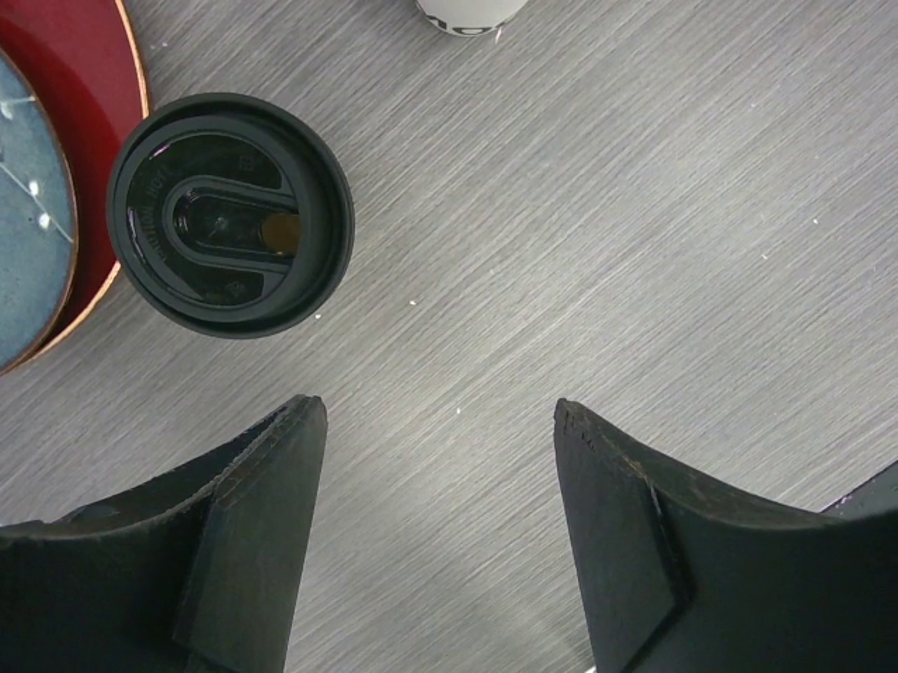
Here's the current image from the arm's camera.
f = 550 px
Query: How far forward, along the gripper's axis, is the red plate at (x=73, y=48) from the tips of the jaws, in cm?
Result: 21.3 cm
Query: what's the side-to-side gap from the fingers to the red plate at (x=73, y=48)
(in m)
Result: 0.187 m left
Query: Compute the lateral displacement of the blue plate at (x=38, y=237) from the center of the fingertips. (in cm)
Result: 21.1 cm left
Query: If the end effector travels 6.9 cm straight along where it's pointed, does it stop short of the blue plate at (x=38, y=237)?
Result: yes
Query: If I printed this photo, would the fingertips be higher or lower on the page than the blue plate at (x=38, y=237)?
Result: lower
